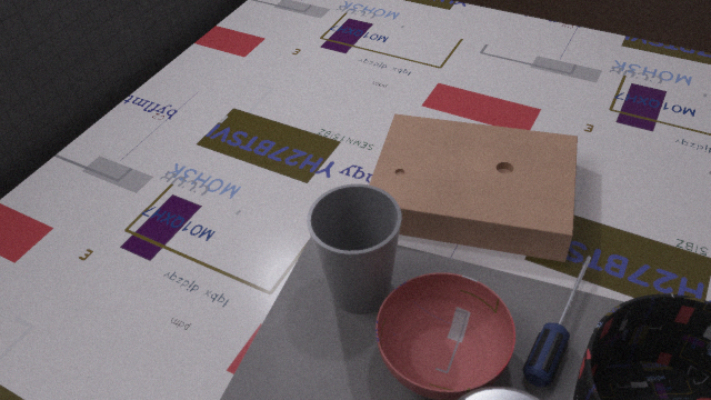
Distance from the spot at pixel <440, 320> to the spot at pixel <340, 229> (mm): 112 millimetres
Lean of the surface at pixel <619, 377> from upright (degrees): 90°
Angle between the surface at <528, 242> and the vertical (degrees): 0°
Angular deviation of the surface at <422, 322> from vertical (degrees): 55°
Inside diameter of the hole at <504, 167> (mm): 16 millimetres
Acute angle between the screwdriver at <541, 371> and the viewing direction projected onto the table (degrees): 35°
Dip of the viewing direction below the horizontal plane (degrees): 46°
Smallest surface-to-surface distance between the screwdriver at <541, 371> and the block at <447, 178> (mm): 15 millimetres
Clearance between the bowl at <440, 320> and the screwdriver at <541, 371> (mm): 17 millimetres
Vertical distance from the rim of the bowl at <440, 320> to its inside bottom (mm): 40 millimetres
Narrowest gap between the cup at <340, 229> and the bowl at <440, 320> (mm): 13 millimetres
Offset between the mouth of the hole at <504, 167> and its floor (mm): 9 millimetres
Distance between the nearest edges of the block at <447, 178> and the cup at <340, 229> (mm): 42 millimetres
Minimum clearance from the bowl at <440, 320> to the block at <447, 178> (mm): 70 millimetres
